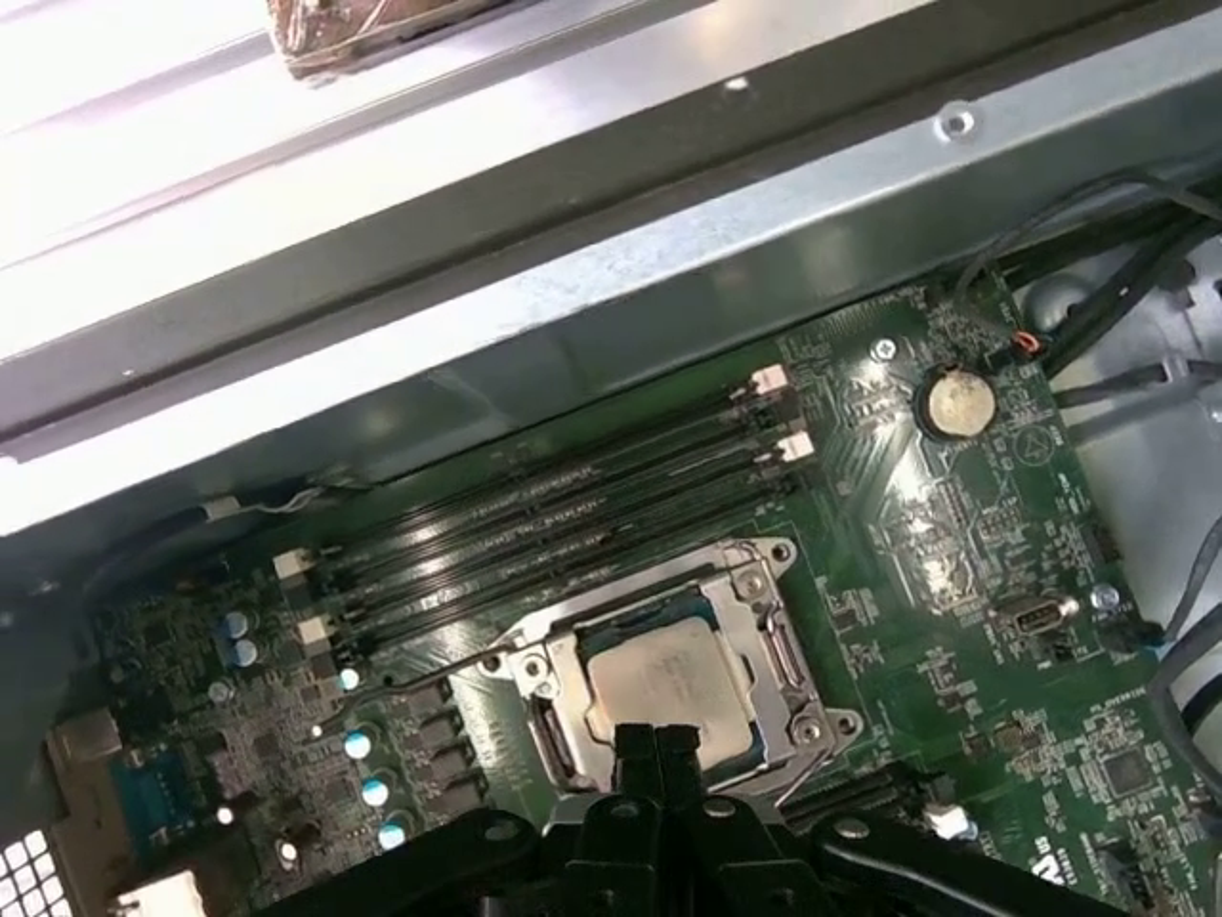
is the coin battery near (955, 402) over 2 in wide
no

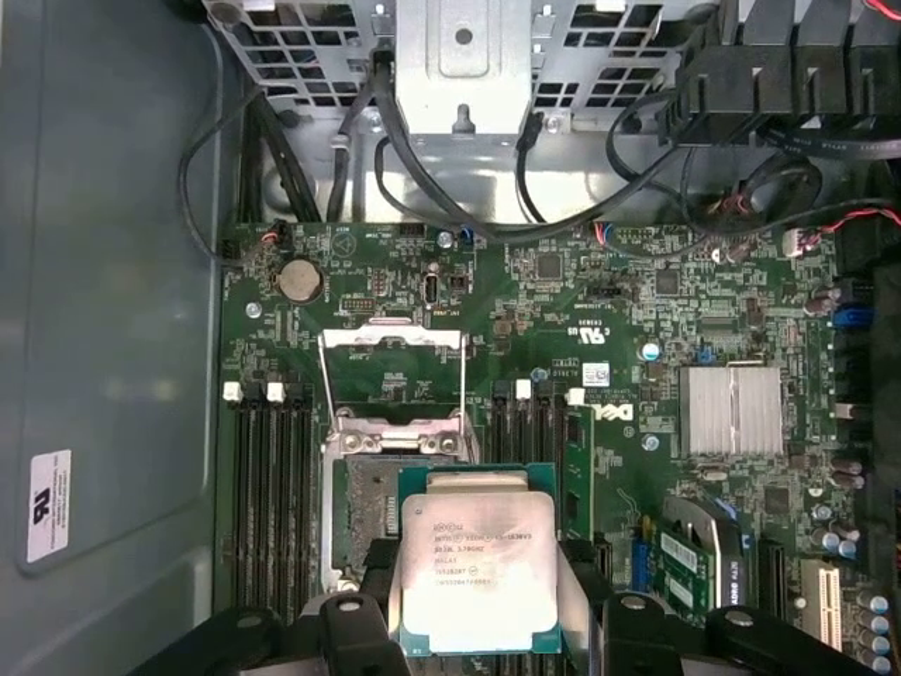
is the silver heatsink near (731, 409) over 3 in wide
no

